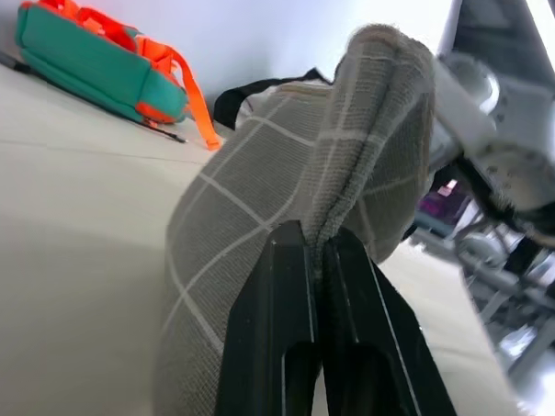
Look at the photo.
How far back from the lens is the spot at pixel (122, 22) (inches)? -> Roughly 27.3 inches
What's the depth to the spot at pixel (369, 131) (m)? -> Roughly 0.089 meters
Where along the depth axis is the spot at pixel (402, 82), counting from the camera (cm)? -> Roughly 9.7 centimeters
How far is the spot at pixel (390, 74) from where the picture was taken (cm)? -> Roughly 9.7 centimeters
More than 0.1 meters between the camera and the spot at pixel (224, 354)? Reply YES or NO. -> NO
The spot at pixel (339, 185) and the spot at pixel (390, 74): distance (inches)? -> Roughly 1.4 inches
